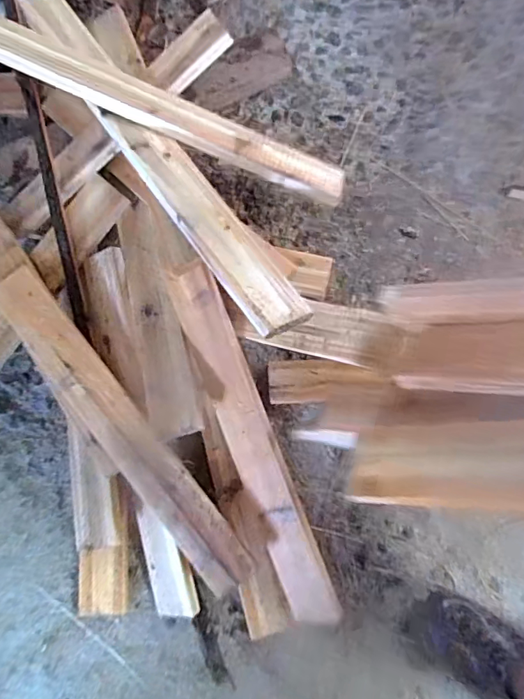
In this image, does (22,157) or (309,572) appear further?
(22,157)

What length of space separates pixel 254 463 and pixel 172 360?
16.7cm

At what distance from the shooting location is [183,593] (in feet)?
2.156

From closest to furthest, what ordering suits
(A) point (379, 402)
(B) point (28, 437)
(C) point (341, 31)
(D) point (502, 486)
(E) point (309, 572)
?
(D) point (502, 486) < (A) point (379, 402) < (E) point (309, 572) < (B) point (28, 437) < (C) point (341, 31)

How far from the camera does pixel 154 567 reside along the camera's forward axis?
2.226 feet

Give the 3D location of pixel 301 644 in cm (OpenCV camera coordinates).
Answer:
(5.5, 40.0, 67.3)

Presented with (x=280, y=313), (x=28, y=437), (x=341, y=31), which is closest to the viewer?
(x=280, y=313)

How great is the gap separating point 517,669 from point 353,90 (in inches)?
34.31

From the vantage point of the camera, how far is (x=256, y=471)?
2.076ft

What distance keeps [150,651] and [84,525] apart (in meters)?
0.193

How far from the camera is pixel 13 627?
2.209ft

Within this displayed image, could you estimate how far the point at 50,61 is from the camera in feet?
1.875

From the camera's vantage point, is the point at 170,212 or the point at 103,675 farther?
the point at 103,675

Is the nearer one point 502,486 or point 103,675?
point 502,486

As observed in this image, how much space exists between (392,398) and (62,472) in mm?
502

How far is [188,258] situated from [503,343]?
0.358 m

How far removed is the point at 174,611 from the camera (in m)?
0.662

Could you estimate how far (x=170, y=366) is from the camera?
61.9 cm

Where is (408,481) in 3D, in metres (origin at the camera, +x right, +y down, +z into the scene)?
(0.116, 0.104, 0.391)

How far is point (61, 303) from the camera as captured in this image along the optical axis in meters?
0.664

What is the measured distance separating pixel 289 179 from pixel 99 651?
0.675 metres

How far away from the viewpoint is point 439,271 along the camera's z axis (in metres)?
0.764

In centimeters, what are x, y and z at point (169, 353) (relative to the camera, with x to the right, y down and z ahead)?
(-11.6, 0.6, 62.3)
